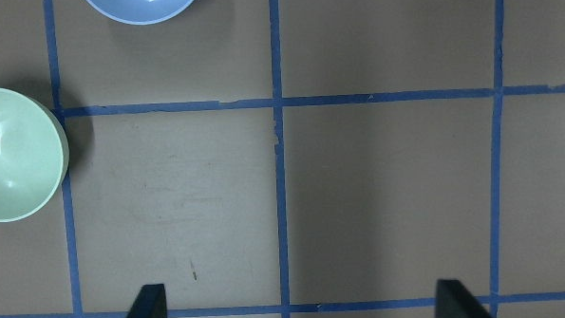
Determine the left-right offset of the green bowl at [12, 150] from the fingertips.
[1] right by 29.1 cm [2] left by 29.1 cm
2
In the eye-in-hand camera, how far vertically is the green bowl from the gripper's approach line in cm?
up by 0.2 cm
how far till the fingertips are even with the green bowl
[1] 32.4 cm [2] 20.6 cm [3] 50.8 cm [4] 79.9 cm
1
